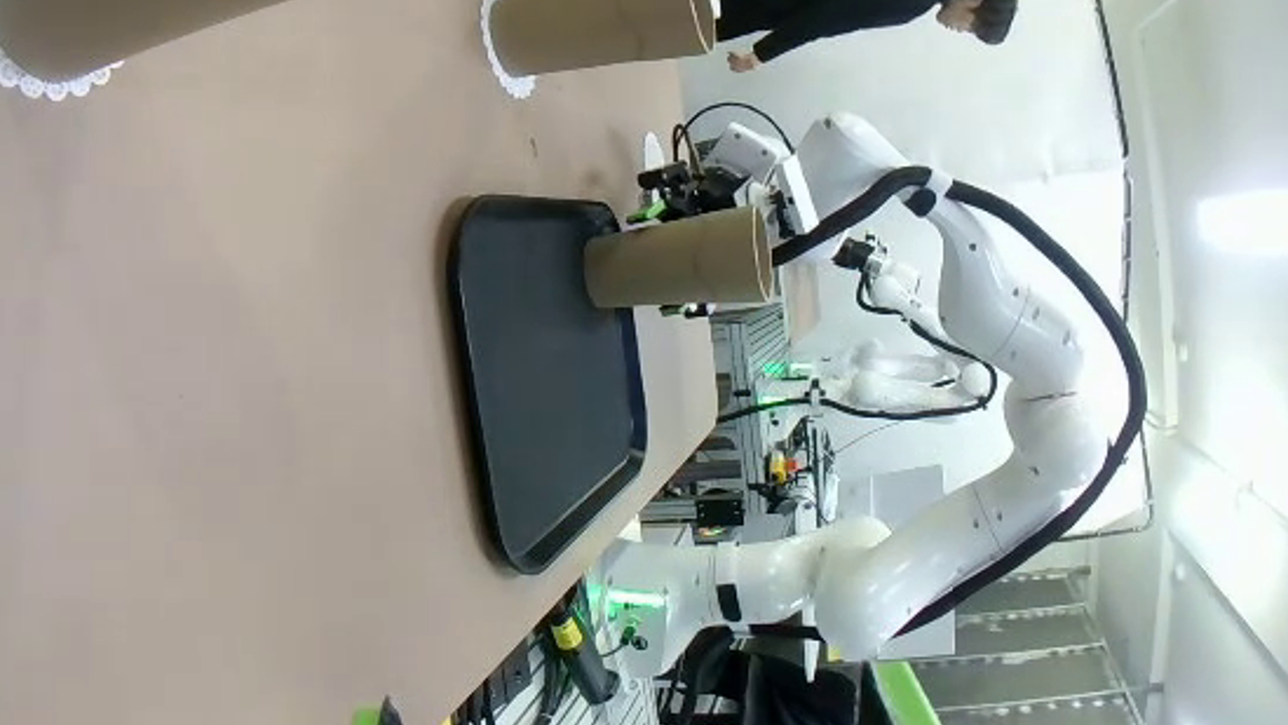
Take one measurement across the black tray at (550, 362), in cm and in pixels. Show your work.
True size ~ 26.0 cm
Opposite edges: (526, 198), (576, 535)
Size in pixels = sqrt((576 - 526)**2 + (535 - 198)**2) = 341 px
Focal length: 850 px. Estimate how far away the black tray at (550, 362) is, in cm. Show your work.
Depth = focal length * true size / size in pixels = 850 * 26.0 / 341 = 64.8 cm
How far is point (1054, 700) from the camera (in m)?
3.813
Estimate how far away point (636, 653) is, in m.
1.114
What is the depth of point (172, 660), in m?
0.282
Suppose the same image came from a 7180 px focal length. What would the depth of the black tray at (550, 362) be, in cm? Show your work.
Depth = focal length * true size / size in pixels = 7180 * 26.0 / 341 = 547.4 cm
